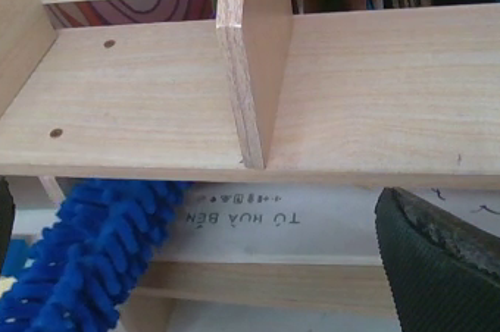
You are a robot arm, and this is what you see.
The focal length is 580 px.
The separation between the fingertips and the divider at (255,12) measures 145mm.
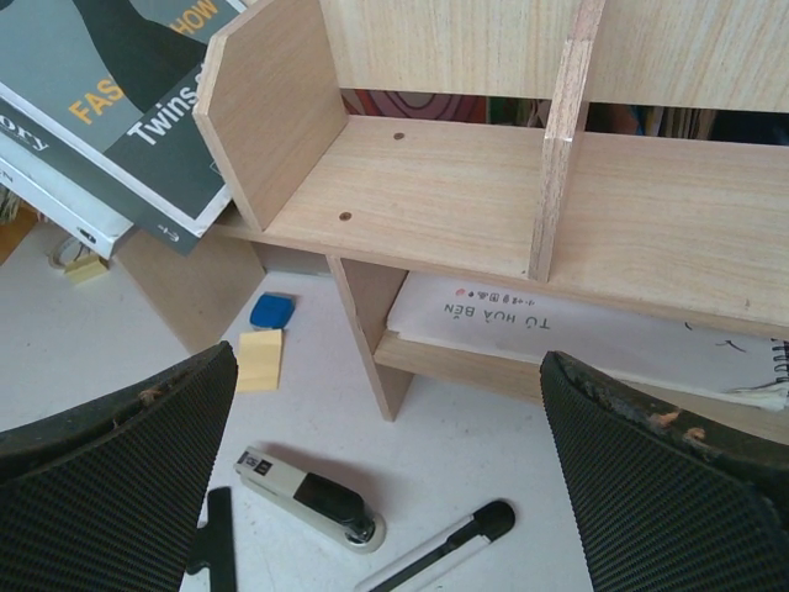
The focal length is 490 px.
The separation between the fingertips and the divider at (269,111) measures 222mm.
